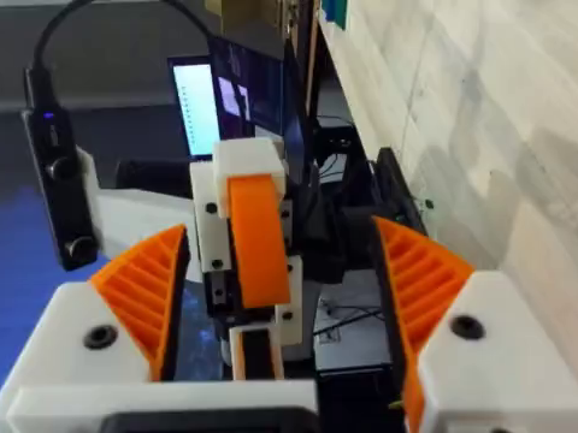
Question: Guess how far the spot at pixel x=248, y=29 is from the lens. Use m. Format: JSON
Answer: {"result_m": 2.21}

Question: Guess how far the spot at pixel x=247, y=353 is from the lens. Use m. Format: JSON
Answer: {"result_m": 0.29}

Question: Guess how far the spot at pixel x=1, y=90 is from the lens. Use m. Format: JSON
Answer: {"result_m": 3.22}

Question: Guess how far the spot at pixel x=166, y=338 is from the lens. Use m. Format: JSON
Answer: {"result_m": 0.15}

Question: Guess how far the spot at pixel x=325, y=34 is from the lens. Use m. Format: JSON
Answer: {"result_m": 0.77}

Question: Guess how far the spot at pixel x=399, y=64 is from the lens. Use m. Format: JSON
Answer: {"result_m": 0.45}

